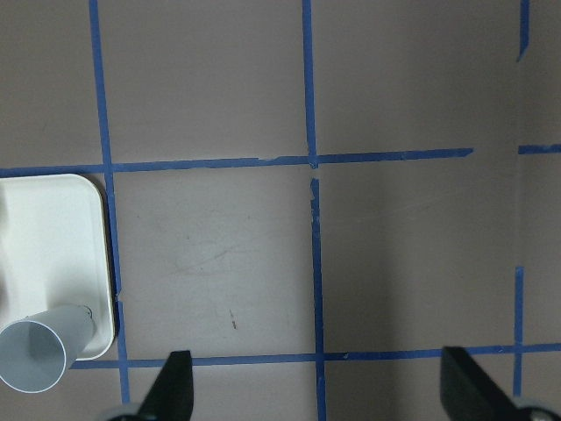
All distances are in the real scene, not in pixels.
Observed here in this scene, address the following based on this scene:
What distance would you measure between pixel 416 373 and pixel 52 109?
1.758 ft

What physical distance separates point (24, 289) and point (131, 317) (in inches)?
5.26

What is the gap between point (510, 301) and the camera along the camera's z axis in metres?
0.489

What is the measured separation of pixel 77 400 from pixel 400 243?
1.454 feet

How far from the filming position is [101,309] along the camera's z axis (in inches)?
19.30

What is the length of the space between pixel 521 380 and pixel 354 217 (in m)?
0.291

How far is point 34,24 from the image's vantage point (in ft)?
1.507

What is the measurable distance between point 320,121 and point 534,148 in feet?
0.821

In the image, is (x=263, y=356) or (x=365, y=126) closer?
(x=365, y=126)

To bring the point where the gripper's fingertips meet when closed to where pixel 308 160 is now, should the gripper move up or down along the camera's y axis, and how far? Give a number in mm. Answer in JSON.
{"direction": "up", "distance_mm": 117}

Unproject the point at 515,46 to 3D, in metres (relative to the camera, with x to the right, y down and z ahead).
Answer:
(0.264, -0.188, 0.459)

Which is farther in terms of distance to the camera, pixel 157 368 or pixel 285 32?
pixel 157 368

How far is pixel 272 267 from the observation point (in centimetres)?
48.7

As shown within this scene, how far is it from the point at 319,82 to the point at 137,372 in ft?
1.353

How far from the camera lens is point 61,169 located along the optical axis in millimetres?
477

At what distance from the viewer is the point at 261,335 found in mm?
496

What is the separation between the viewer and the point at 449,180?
47.4cm

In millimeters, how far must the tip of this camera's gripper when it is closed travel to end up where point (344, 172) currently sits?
336

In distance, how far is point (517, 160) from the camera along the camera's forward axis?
47.2 cm

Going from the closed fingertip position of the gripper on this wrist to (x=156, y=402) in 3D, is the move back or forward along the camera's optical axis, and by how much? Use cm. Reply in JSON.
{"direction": "back", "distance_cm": 4.7}

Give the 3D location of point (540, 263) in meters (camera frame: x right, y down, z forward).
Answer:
(0.307, 0.061, 0.484)

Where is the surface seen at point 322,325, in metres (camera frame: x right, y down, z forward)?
(0.048, 0.138, 0.494)

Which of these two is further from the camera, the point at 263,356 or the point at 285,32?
the point at 263,356

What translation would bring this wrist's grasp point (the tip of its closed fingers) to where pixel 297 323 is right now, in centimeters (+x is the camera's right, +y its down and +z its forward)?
(0.5, 7.7, 33.3)

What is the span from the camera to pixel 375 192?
0.476 m
